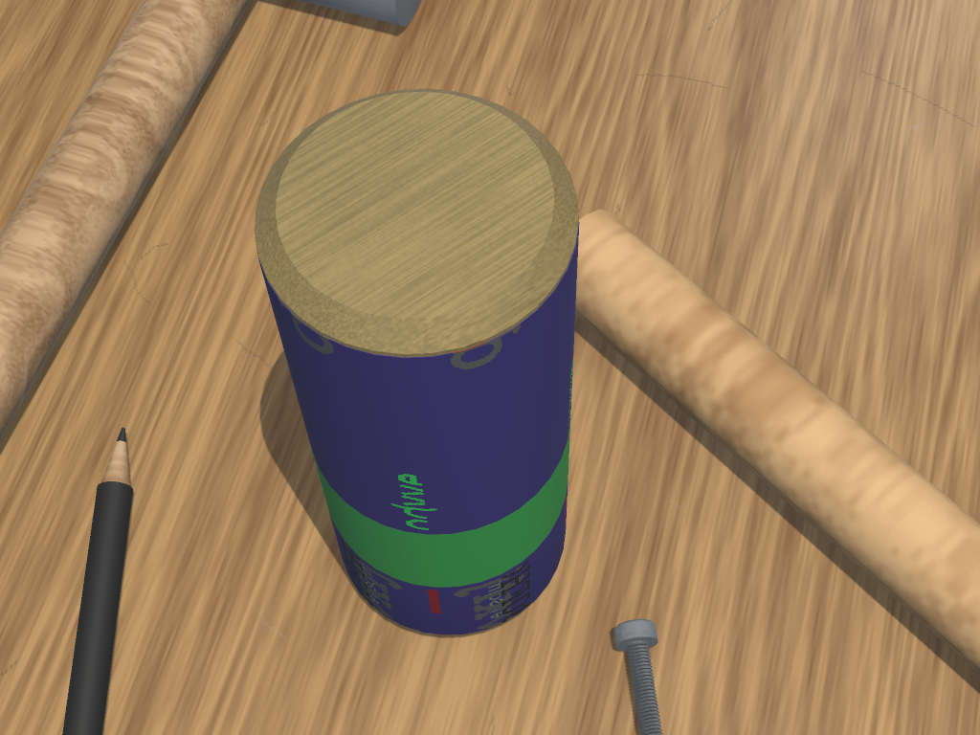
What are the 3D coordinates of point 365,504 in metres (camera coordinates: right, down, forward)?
(-0.024, 0.026, 0.293)

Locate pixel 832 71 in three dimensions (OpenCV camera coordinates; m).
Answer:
(0.096, -0.083, 0.430)

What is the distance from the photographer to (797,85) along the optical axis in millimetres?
428

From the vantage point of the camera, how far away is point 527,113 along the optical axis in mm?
425

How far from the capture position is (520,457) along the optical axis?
0.280 metres

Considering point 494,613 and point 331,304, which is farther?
point 494,613

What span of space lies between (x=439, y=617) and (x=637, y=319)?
8.6 centimetres

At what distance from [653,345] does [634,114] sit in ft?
0.293

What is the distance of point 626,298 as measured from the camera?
366mm

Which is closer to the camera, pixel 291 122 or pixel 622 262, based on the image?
pixel 622 262

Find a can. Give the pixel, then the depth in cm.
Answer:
(431, 345), 23.6 cm

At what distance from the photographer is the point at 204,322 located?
39.4cm

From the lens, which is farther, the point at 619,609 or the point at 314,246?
the point at 619,609

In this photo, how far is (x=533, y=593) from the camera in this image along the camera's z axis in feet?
1.129

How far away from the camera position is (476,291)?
0.237 m

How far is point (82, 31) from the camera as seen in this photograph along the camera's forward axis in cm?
44.5

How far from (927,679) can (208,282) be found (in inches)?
8.00

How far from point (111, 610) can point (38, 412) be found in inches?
2.43
